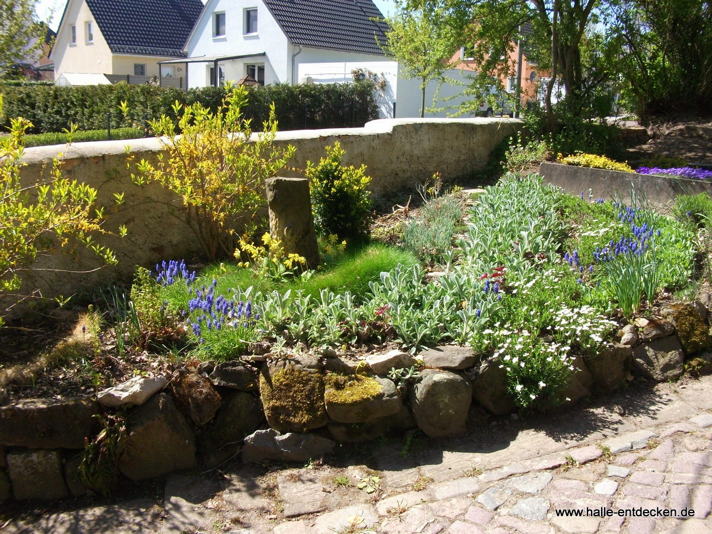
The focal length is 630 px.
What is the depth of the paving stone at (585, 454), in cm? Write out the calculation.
Opposite edges: (571, 459), (601, 449)
Physical size ≈ 18.4 cm
Size in pixels = √((601 − 571)² + (459 − 449)²) = 32 px
Distance from the camera = focal length × physical size / size in pixels = 630 × 18.4 / 32 = 362.2 cm
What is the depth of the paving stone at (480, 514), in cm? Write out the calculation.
Opposite edges: (466, 511), (490, 520)
Physical size ≈ 13.3 cm
Size in pixels = √((490 − 466)² + (520 − 511)²) = 26 px
Distance from the camera = focal length × physical size / size in pixels = 630 × 13.3 / 26 = 322.3 cm
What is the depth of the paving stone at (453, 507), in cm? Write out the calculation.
Opposite edges: (431, 510), (471, 501)
Physical size ≈ 22.0 cm
Size in pixels = √((471 − 431)² + (510 − 501)²) = 41 px
Distance from the camera = focal length × physical size / size in pixels = 630 × 22.0 / 41 = 338.0 cm
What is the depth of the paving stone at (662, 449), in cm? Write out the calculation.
Opposite edges: (648, 458), (672, 440)
Physical size ≈ 17.3 cm
Size in pixels = √((672 − 648)² + (458 − 440)²) = 30 px
Distance from the camera = focal length × physical size / size in pixels = 630 × 17.3 / 30 = 363.3 cm
